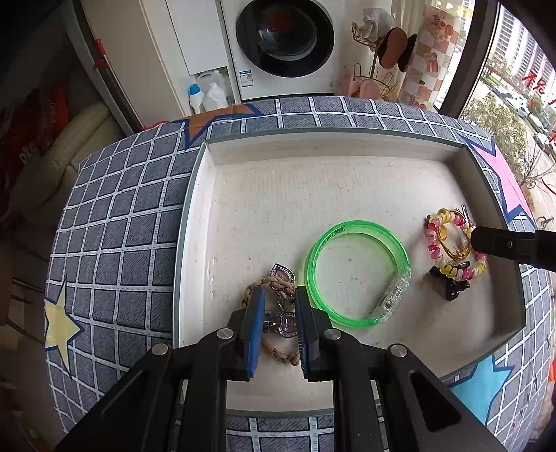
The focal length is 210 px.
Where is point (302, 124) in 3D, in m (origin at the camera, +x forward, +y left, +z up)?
(0.219, -0.026, 0.128)

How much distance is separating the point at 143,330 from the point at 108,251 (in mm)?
98

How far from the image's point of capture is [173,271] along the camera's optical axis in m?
0.163

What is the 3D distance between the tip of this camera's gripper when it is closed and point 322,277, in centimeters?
3.6

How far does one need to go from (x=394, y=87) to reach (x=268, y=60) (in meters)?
0.748

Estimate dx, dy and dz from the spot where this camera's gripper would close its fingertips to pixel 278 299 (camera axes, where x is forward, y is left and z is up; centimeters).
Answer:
(1.1, 0.1, -0.7)

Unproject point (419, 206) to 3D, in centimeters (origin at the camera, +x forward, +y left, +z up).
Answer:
(16.8, -12.9, 2.9)

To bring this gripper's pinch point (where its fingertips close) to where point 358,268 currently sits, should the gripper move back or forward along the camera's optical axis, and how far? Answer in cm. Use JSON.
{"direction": "forward", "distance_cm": 1.9}

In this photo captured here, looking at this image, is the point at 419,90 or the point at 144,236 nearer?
the point at 144,236

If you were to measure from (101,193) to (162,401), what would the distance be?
28.9cm

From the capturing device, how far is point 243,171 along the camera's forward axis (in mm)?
195

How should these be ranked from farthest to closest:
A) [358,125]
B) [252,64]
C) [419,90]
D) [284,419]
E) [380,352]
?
[252,64]
[419,90]
[358,125]
[284,419]
[380,352]

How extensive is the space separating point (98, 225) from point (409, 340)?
336 mm

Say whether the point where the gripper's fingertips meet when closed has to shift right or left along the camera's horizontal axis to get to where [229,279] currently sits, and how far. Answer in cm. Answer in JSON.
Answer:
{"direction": "left", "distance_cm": 3.8}

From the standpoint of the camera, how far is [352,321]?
12.3cm

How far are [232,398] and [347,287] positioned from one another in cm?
11.6

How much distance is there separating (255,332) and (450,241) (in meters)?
0.185

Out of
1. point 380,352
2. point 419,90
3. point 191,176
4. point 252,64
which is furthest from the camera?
point 252,64

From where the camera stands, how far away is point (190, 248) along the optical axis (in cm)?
14.5

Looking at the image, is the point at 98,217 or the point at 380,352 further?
the point at 98,217

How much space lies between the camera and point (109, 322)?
14.5 centimetres

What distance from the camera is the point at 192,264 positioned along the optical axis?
144 millimetres

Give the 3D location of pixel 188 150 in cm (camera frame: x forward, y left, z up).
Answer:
(22.0, 10.7, 10.2)

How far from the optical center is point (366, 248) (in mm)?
155

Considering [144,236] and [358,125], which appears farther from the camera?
[358,125]

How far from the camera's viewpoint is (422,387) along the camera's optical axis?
4.4 cm

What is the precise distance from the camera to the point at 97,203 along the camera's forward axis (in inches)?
8.04
